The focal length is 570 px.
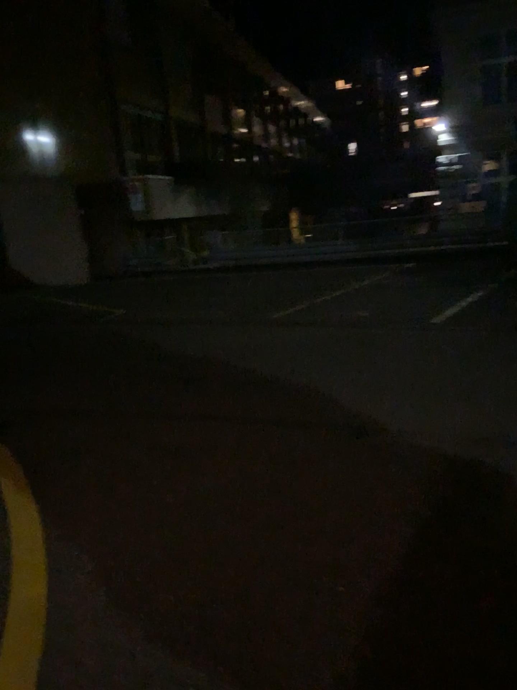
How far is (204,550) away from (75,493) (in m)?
1.08

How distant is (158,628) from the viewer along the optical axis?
2.18 m

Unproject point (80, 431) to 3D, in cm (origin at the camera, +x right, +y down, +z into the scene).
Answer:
(-140, 74, 455)

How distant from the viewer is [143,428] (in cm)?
450

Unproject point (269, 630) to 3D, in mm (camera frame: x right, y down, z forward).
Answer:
(44, 1086, 2129)

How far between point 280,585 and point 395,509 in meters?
0.85

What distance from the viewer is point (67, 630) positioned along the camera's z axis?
2195 millimetres

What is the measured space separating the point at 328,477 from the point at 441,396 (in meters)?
1.69

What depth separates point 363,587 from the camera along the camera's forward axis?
234 centimetres

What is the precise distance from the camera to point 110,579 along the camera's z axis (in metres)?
2.50

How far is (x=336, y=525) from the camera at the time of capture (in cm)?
283

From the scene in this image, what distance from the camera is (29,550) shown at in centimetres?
278

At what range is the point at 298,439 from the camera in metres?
4.01

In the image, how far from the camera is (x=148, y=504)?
3.18 m

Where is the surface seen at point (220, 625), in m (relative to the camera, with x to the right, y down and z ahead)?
(-0.14, 1.09, 2.17)
